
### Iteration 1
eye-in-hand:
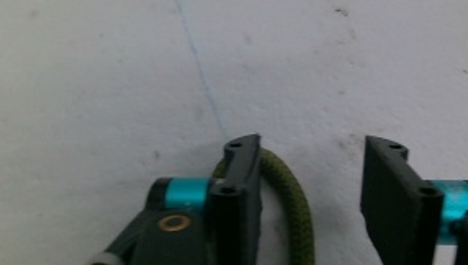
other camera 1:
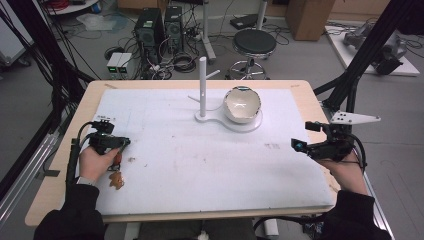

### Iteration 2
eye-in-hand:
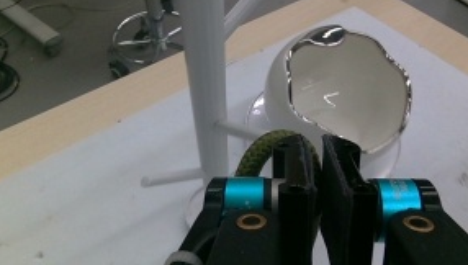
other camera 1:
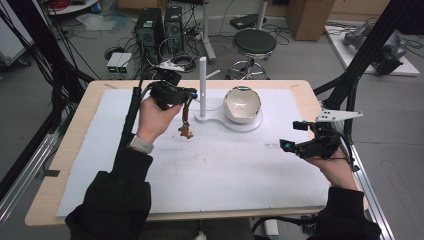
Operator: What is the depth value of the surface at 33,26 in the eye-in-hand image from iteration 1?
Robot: 0.124m
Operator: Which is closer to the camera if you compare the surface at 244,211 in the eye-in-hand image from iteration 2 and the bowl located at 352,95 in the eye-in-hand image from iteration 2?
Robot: the surface at 244,211 in the eye-in-hand image from iteration 2
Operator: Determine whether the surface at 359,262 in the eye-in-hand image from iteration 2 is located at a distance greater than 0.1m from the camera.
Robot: nope
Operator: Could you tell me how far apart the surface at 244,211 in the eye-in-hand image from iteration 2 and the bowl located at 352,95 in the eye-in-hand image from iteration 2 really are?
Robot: 0.307m
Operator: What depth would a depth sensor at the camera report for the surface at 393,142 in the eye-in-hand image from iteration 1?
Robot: 0.089m
